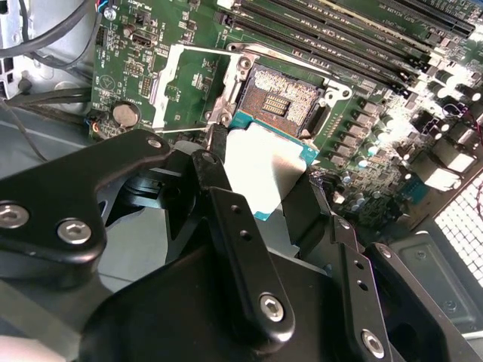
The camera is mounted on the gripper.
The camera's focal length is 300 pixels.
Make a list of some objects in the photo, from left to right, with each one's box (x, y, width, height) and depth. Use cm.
- black cable: [0, 0, 91, 58]; 16.2 cm
- black cable: [5, 87, 86, 19]; 24.5 cm
- black cable: [15, 104, 70, 24]; 26.6 cm
- black cable: [26, 95, 65, 10]; 25.3 cm
- green computer motherboard: [91, 0, 392, 226]; 23.0 cm
- black RAM slot: [232, 17, 173, 72]; 20.4 cm
- black RAM slot: [239, 2, 167, 71]; 20.4 cm
- black RAM slot: [244, 11, 161, 70]; 21.2 cm
- black RAM slot: [378, 0, 97, 38]; 19.8 cm

